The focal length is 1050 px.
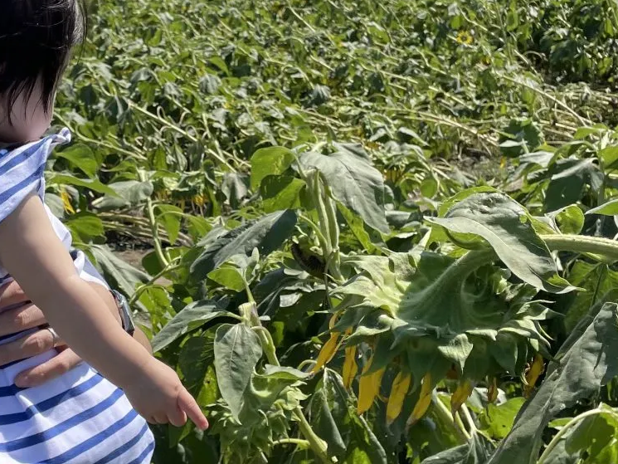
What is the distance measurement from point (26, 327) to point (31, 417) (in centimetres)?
10

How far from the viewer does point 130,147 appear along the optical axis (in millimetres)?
3769

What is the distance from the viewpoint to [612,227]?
150 cm

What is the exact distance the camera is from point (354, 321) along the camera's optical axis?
871mm

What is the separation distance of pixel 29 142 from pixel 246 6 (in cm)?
652

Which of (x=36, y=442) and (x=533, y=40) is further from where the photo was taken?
(x=533, y=40)

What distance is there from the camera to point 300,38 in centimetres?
547

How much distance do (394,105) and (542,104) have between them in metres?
0.62

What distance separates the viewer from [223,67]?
467cm

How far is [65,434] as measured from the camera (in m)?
1.06

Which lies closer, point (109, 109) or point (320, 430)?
point (320, 430)

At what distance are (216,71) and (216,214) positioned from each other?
93.5 inches

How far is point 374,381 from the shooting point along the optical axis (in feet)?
3.02

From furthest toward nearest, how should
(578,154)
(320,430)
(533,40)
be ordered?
1. (533,40)
2. (578,154)
3. (320,430)

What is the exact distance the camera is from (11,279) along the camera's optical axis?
3.55ft

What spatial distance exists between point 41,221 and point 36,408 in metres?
0.19

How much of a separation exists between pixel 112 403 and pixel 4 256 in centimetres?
21

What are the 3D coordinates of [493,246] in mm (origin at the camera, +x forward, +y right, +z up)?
(820, 144, -11)

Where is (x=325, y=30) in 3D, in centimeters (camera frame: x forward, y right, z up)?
(600, 10, 116)

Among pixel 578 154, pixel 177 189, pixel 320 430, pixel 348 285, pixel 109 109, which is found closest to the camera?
pixel 348 285

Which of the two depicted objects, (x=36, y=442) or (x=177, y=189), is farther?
(x=177, y=189)

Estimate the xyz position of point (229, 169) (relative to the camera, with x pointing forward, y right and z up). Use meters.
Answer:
(3.31, -0.25, 0.20)

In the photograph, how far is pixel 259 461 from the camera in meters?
1.43
